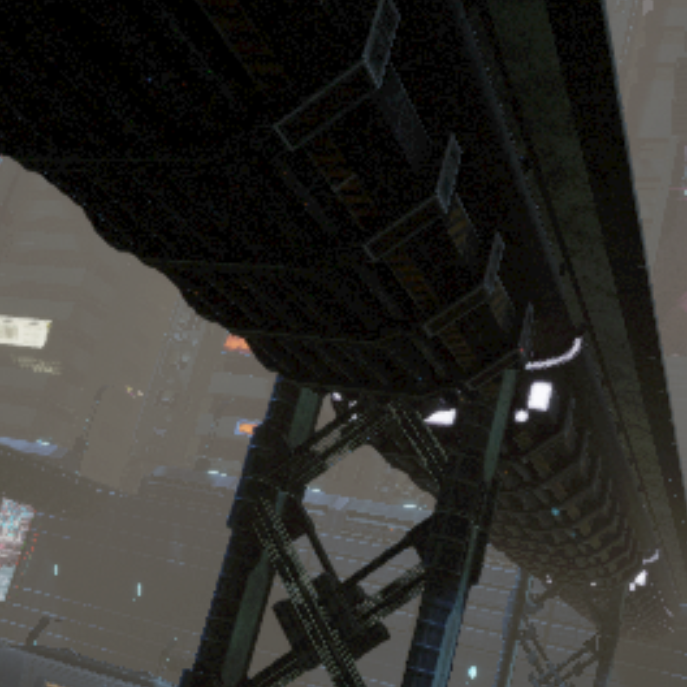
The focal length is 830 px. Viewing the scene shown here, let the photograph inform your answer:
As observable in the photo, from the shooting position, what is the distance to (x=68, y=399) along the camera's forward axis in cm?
6975

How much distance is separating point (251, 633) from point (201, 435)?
48.1 m

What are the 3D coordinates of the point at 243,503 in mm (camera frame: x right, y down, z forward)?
(-1171, 1961, 9930)

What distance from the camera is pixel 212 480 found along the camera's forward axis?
4430cm

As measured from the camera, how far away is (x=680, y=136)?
174ft

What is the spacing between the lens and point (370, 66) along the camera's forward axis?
205 inches

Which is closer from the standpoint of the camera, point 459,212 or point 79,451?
point 459,212

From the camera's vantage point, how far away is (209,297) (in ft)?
26.3

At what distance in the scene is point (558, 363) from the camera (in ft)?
34.0

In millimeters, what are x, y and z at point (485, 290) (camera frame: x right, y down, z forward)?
(1265, -423, 7369)

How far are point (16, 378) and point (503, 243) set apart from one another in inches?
2654

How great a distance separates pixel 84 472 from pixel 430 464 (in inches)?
2634

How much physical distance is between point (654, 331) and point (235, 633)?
21.1 ft

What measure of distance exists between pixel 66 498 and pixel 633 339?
125ft

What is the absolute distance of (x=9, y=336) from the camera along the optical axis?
2793 inches

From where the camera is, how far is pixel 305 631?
9.14 meters

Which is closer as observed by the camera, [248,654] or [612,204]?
[612,204]

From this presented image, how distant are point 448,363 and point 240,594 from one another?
3863 millimetres

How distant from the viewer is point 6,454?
1574 inches

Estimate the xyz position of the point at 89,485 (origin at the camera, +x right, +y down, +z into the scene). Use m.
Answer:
(-13.14, 7.73, 44.51)

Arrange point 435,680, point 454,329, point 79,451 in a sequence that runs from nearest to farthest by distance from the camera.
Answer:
point 454,329 → point 435,680 → point 79,451

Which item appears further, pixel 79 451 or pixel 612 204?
pixel 79 451

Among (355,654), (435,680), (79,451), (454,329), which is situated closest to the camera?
(454,329)
